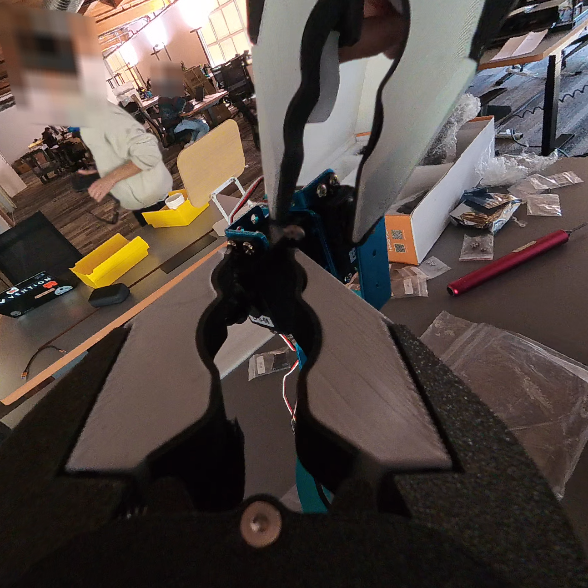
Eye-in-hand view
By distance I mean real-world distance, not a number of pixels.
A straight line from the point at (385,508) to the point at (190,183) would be 140.6 centimeters long.
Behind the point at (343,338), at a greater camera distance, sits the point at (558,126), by 283.9 centimeters.
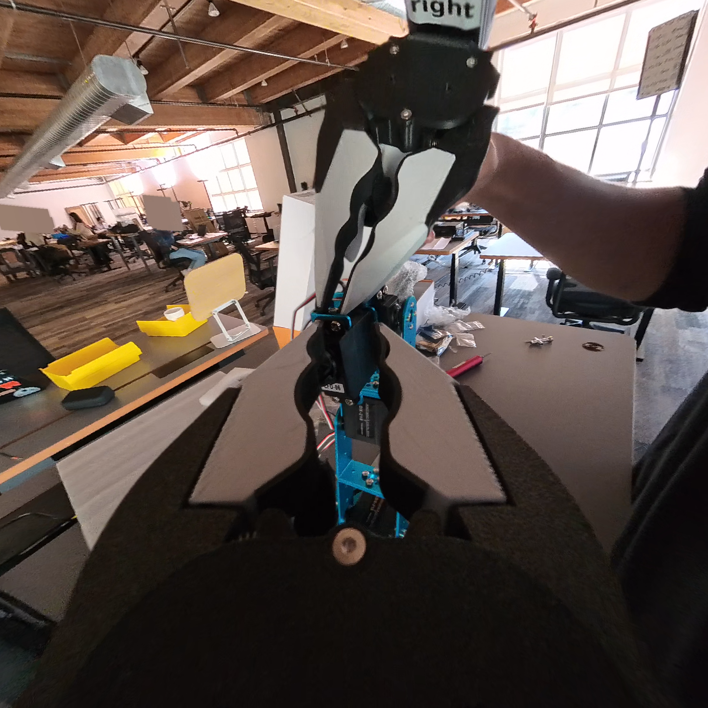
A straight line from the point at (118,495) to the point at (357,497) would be 39.3 centimeters long.
